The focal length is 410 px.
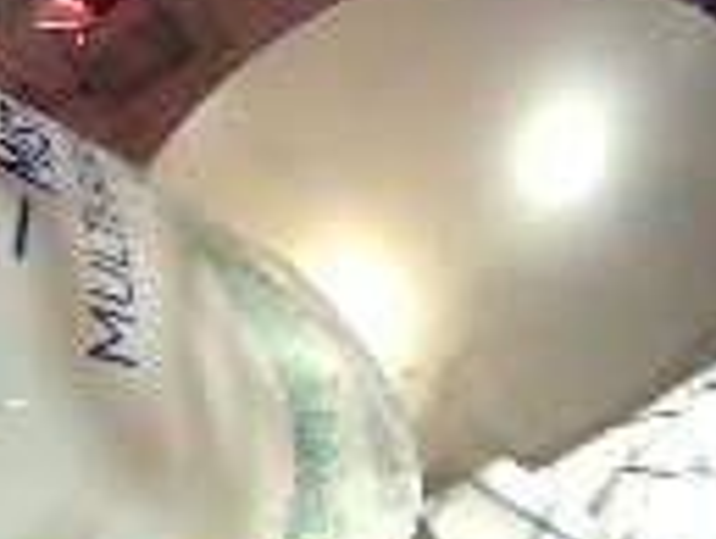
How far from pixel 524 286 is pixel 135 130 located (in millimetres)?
1435

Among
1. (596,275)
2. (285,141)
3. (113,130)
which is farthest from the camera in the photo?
(113,130)

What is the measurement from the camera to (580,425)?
0.252 m

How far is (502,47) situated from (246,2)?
152.6cm

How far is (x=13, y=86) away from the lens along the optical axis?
1.460m

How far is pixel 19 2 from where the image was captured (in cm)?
173.6

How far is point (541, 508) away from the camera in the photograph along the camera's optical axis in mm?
208

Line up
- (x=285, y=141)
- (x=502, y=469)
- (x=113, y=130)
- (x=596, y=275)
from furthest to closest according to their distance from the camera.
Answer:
(x=113, y=130)
(x=285, y=141)
(x=596, y=275)
(x=502, y=469)

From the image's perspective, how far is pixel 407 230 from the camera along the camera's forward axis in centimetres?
30.3

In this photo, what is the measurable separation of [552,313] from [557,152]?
124 millimetres

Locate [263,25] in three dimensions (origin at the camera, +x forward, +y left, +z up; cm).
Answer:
(143.7, 30.1, 92.6)

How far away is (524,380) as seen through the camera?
0.875ft

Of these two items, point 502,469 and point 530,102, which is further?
point 530,102

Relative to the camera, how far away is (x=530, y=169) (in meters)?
0.314

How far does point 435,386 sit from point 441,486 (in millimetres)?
62

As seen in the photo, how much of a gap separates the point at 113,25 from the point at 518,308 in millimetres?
2055

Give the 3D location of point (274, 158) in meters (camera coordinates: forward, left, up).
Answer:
(0.326, 0.063, 0.089)

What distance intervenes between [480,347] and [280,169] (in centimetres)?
19.4

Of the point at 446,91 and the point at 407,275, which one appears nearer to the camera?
the point at 407,275

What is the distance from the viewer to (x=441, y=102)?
33.8 centimetres

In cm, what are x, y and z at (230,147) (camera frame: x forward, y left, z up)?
(33.2, 10.2, 10.4)

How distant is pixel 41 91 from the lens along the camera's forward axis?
1.426 meters

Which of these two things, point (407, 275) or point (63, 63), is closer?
point (407, 275)
